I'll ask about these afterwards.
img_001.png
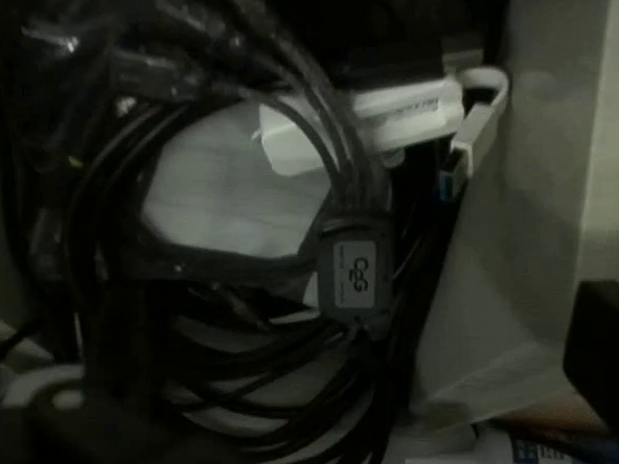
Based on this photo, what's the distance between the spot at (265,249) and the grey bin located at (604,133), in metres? 0.165
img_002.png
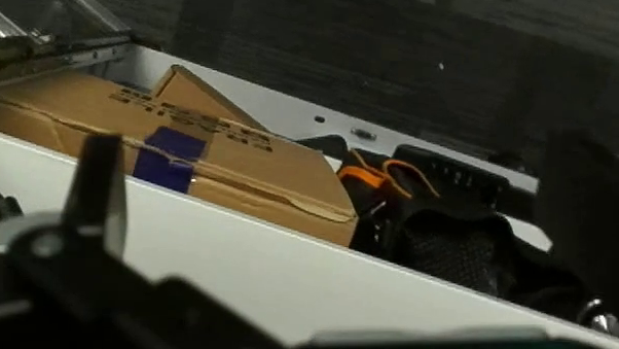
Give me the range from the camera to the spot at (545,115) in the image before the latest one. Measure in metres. 0.242
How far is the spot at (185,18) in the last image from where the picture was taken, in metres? 1.644
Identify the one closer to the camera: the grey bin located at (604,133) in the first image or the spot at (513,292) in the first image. grey bin located at (604,133) in the first image
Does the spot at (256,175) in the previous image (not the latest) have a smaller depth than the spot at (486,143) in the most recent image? Yep.
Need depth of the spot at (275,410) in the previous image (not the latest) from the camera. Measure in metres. 0.385
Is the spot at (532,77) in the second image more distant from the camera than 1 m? Yep.
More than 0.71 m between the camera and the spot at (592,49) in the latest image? Yep.
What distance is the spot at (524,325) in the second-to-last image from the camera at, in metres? 0.248
